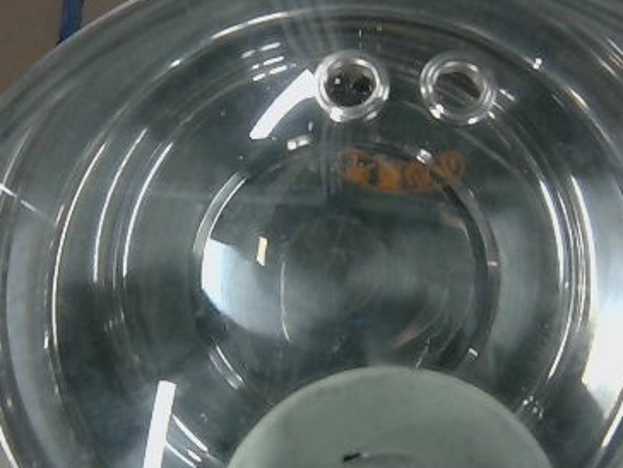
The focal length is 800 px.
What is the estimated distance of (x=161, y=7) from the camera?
187mm

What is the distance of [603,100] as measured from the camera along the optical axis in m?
0.204

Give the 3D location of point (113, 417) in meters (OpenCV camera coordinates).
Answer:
(-0.065, 0.060, 0.261)

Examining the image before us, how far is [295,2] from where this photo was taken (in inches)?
7.65

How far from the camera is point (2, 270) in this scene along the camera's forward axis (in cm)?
20.4

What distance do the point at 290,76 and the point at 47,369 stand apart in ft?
0.355

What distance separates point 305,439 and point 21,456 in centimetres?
10.2

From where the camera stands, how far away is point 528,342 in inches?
11.44

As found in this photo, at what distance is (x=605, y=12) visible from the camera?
0.188 meters

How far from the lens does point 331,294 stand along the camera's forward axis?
305mm

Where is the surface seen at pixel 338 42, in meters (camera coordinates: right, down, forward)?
(0.007, -0.049, 0.207)

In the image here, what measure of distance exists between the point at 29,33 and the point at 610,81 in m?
0.271

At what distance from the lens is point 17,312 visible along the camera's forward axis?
21.4 cm

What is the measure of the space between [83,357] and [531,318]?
15.6cm

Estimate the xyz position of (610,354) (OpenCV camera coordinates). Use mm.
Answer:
(103, 41, 270)

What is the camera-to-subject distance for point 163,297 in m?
0.282
